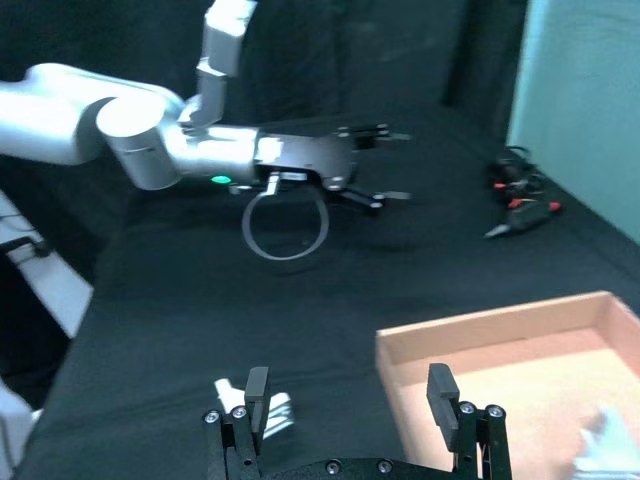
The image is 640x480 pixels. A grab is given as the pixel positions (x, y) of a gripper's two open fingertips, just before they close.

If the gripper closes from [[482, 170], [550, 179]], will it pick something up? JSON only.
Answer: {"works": true}

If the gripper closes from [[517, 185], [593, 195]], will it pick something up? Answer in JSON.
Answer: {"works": false, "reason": "finger_hits_object"}

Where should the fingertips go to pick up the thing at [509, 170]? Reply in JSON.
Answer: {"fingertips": [[486, 190], [562, 198]]}

